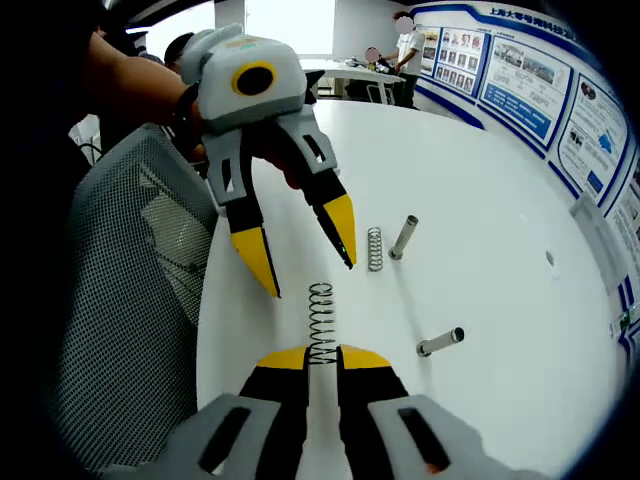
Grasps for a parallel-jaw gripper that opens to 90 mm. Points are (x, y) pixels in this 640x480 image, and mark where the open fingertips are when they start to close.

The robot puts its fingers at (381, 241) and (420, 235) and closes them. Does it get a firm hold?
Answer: Yes

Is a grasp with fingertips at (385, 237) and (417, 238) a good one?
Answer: Yes

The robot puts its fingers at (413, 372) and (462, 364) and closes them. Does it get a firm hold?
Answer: No

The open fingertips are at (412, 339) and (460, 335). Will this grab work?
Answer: Yes

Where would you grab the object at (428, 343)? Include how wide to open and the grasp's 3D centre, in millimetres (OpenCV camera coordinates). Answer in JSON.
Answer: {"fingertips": [[416, 330], [458, 353]], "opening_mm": 49, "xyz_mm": [96, 81, 145]}

